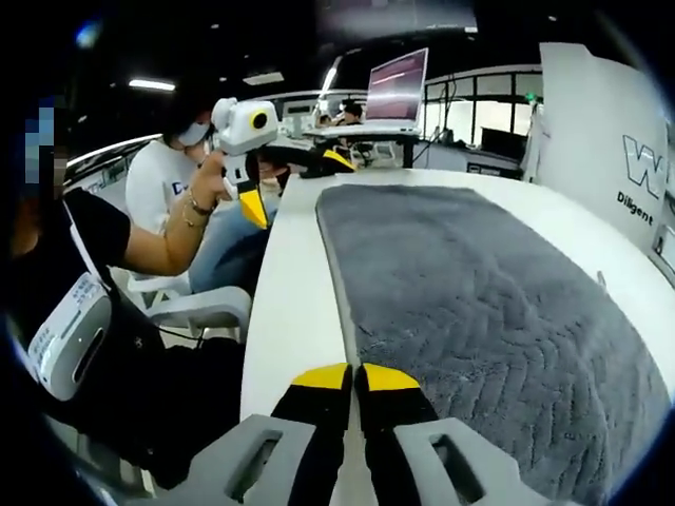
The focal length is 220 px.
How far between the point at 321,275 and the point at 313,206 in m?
0.187

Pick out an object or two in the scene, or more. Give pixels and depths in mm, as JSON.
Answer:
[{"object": "monitor", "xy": [396, 84], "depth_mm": 492}]

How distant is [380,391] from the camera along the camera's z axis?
8.0cm

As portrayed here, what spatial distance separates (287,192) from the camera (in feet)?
1.390

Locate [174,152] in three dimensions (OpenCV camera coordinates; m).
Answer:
(-0.583, -0.366, 0.495)

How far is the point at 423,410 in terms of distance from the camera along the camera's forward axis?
0.212ft

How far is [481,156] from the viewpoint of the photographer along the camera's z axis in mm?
1816

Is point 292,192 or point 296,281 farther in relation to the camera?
point 292,192

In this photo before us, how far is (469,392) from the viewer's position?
0.096m

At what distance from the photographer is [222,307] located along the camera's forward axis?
403 millimetres

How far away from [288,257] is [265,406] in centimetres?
15.2

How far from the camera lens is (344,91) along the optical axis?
4575 mm

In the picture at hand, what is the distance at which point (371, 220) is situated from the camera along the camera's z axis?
280 millimetres

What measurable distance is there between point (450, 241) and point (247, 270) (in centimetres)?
48.7

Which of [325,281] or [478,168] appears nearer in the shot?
[325,281]

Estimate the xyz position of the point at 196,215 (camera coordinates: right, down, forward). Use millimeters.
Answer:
(-265, -81, 311)

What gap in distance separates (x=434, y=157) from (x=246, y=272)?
2.518 metres

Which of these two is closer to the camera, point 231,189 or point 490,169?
point 231,189
